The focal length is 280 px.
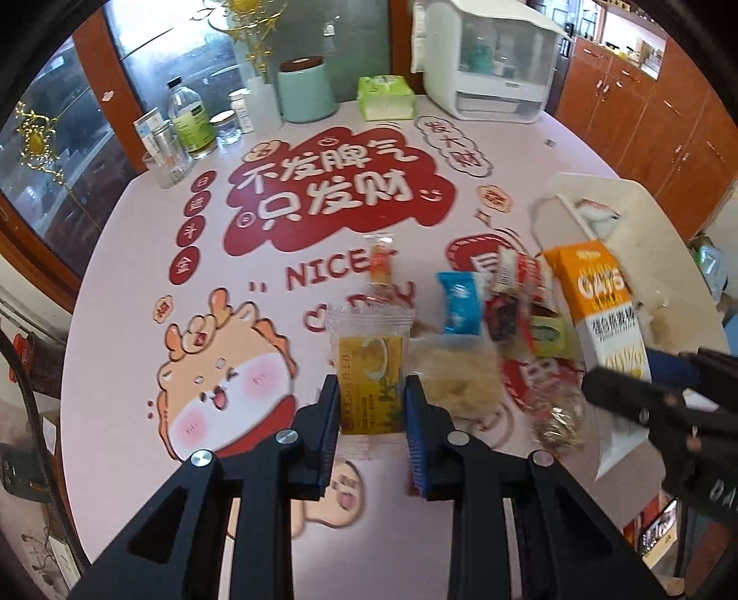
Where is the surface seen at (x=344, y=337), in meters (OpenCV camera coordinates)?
(-0.009, 0.010, 0.114)

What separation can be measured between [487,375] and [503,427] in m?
0.06

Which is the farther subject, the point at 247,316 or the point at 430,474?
the point at 247,316

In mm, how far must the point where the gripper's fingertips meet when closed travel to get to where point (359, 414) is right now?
24

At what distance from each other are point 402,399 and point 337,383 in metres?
0.03

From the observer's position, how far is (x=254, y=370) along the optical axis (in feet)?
0.84

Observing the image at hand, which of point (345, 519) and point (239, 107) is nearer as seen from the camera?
point (345, 519)

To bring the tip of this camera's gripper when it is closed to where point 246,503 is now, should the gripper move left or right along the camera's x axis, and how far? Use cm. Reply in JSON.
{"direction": "left", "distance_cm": 2.7}

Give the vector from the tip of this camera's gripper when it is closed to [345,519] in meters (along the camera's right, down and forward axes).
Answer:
(-0.018, 0.139, 0.062)

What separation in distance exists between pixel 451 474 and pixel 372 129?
0.53 m

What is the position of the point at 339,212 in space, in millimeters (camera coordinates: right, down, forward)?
(-35, -127, 342)

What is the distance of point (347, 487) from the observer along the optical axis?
0.675 feet

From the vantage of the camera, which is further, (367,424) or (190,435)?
(190,435)

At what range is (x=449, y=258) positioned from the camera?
0.986 feet

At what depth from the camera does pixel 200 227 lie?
0.35 m

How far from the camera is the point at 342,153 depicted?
40.7 centimetres

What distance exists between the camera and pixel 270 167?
1.330 ft

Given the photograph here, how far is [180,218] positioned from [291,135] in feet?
0.85

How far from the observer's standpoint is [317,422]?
0.09 metres

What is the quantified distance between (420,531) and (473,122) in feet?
2.14

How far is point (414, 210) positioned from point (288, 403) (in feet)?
0.87

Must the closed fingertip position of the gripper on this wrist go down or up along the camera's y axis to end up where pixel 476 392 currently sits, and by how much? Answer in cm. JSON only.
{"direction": "down", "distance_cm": 2.8}

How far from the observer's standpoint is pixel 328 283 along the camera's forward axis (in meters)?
0.29

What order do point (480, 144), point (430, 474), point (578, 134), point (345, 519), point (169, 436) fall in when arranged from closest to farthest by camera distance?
point (430, 474)
point (345, 519)
point (169, 436)
point (480, 144)
point (578, 134)

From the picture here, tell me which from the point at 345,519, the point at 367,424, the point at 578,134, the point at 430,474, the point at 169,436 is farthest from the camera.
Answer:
the point at 578,134

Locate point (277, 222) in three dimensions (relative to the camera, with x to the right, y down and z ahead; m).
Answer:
(-0.115, -0.117, 0.342)

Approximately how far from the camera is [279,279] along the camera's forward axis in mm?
301
